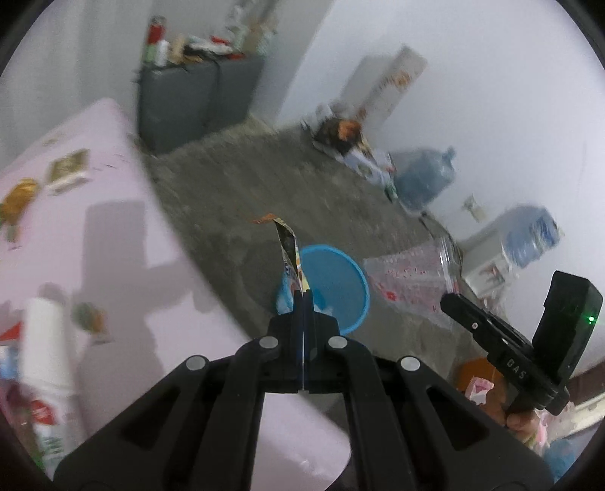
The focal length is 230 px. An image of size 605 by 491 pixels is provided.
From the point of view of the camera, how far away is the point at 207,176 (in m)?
0.885

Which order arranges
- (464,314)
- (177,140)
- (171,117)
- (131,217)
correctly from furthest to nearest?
(177,140) → (171,117) → (131,217) → (464,314)

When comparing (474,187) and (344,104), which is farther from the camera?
(344,104)

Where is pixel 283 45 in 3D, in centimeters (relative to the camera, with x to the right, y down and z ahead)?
(-9.8, -96.1, 83.6)

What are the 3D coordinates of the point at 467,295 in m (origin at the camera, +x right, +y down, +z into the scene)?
(1.064, 0.355, 1.208)

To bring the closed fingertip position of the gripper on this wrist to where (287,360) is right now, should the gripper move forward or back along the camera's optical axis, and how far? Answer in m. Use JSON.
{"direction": "back", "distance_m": 0.055}

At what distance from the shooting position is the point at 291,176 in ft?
3.507

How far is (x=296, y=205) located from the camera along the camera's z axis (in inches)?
38.90

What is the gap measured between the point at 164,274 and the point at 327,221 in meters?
0.842

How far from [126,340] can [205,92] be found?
940mm

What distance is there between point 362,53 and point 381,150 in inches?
26.58

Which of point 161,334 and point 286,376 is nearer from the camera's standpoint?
point 286,376

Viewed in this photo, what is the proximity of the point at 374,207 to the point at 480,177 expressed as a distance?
2.505 ft

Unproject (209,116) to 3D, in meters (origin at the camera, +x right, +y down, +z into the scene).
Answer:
(-0.425, -0.567, 0.886)

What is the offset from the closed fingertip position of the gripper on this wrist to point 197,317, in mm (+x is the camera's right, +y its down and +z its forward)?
(-107, 42, 79)

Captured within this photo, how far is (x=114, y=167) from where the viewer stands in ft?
0.805

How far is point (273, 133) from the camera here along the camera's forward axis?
120.1 cm

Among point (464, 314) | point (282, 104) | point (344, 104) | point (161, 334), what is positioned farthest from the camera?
point (344, 104)

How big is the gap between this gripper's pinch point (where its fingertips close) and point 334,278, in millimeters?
613

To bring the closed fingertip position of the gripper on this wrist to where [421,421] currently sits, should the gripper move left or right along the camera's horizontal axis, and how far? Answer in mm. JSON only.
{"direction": "right", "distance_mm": 32}

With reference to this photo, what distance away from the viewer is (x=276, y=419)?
0.181 metres

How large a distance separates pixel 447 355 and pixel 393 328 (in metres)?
0.427

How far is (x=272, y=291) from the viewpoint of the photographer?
0.756 metres

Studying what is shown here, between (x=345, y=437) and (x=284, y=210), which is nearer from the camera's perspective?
(x=345, y=437)

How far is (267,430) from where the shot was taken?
0.560 feet

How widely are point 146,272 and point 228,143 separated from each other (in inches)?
38.96

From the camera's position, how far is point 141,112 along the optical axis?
675 mm
